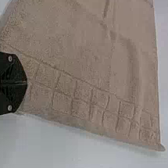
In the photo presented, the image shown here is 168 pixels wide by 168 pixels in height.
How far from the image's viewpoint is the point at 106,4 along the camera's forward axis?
35.8cm

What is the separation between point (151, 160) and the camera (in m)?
0.305

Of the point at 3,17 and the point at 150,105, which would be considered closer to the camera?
the point at 3,17

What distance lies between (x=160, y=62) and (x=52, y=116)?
13.32 inches

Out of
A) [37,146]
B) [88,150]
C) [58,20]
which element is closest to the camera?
[37,146]

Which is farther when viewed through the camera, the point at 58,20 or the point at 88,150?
the point at 58,20

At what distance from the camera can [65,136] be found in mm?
224

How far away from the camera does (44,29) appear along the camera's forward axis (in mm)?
249

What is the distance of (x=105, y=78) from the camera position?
0.295m

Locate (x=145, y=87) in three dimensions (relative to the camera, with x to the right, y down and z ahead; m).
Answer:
(0.130, 0.007, 0.356)

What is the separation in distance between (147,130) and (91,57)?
0.173 meters

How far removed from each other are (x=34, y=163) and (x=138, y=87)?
0.239 meters

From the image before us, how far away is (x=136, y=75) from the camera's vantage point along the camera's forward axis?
0.348 m

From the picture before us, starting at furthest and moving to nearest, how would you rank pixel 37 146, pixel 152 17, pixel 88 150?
1. pixel 152 17
2. pixel 88 150
3. pixel 37 146

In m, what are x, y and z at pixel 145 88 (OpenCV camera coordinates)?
(0.129, 0.010, 0.355)

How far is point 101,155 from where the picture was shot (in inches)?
9.68

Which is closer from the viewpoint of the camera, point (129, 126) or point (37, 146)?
point (37, 146)

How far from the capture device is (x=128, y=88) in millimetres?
323

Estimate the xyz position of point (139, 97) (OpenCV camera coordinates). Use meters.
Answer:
(0.109, 0.026, 0.333)

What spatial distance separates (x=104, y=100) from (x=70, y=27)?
0.132 metres

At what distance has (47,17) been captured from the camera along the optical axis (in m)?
0.258

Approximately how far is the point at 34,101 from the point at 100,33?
7.27 inches

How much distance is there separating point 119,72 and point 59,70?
0.417ft
